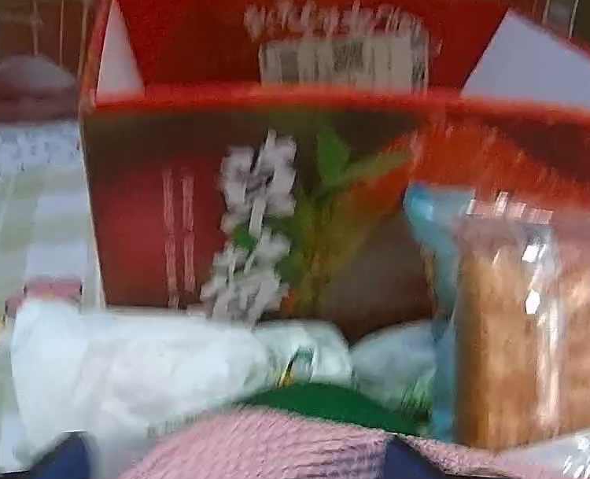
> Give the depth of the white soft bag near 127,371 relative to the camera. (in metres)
It's roughly 0.187 metres from the lens.
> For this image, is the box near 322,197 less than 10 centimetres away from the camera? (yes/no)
No.
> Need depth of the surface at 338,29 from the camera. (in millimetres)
Looks like 407 millimetres.
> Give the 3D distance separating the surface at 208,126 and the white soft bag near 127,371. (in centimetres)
Around 8.8 centimetres, point to point.
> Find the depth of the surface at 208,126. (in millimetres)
Maybe 192 millimetres.
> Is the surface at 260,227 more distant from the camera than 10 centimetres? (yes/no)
Yes.
